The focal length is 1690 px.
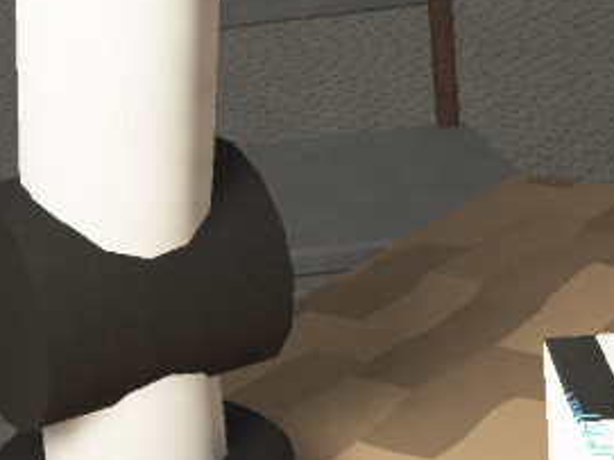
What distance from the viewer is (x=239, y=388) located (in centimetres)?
87.7

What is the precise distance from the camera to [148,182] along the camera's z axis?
25.22 inches

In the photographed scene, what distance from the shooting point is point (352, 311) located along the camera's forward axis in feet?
3.179

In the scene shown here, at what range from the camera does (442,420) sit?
829 mm

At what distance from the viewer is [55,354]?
640 mm
